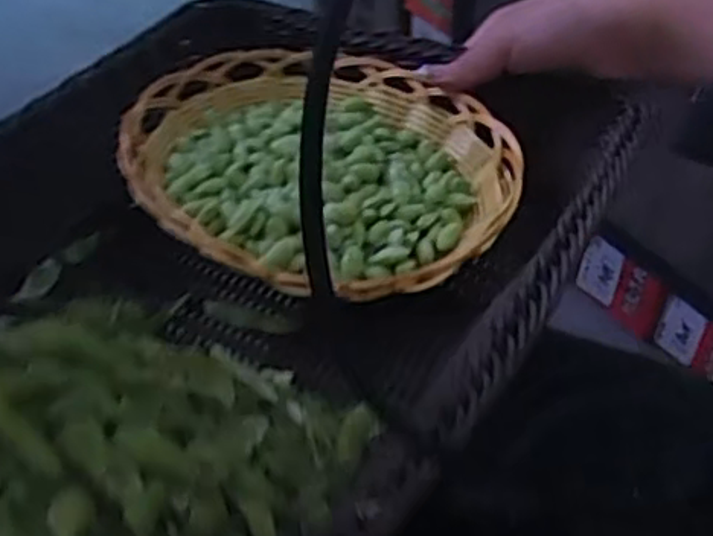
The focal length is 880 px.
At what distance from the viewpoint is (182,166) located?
18.81 inches

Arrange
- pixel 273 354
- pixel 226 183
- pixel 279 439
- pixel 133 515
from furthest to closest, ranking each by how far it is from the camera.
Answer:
pixel 226 183
pixel 273 354
pixel 279 439
pixel 133 515

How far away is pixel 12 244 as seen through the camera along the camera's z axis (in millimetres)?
459

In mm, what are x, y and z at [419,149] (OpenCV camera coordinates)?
(35, -65, 485)

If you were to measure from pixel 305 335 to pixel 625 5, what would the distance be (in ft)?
0.747

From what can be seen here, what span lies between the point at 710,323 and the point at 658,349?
15.1 centimetres

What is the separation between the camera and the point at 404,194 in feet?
1.470

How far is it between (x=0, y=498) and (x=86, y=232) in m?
0.222

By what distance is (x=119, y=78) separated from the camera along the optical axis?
0.516 meters

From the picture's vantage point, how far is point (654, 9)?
0.433 m

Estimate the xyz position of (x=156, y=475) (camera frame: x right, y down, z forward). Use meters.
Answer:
(-0.066, 0.068, 0.293)

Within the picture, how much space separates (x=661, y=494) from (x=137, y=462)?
10.21 inches

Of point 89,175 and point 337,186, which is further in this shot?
point 89,175

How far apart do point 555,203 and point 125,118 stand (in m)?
0.240

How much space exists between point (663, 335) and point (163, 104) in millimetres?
989

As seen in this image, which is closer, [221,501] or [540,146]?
[221,501]

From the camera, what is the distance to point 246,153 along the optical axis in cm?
47.7

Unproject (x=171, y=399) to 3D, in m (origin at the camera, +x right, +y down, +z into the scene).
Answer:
(-0.068, 0.049, 0.329)

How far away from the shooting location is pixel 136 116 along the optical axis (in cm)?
49.6

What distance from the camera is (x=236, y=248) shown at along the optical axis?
0.425 m

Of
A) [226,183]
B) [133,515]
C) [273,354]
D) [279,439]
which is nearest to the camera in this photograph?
[133,515]

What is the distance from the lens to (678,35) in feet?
1.419

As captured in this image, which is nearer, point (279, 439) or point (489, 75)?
point (279, 439)
